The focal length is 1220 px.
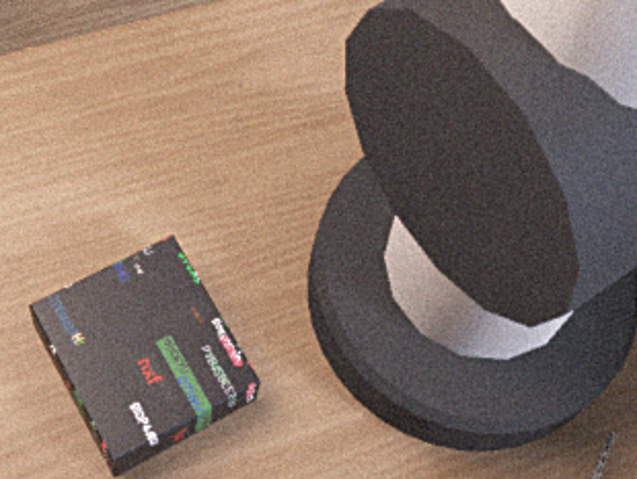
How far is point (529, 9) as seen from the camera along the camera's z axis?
316 millimetres

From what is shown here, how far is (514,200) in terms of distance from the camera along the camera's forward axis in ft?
1.111

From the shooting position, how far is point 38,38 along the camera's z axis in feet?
5.189

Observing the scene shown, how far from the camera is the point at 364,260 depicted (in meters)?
0.507

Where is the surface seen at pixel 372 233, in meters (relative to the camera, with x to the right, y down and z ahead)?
(0.023, -0.003, 0.513)

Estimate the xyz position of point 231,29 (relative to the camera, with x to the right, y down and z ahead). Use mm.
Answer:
(-42, -102, 587)

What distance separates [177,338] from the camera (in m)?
0.493

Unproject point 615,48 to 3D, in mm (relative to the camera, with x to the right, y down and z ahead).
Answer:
(75, -48, 306)

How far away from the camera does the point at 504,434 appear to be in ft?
1.606

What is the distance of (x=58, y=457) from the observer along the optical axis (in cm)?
49.4

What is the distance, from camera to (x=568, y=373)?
0.498 m

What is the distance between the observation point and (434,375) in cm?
49.0
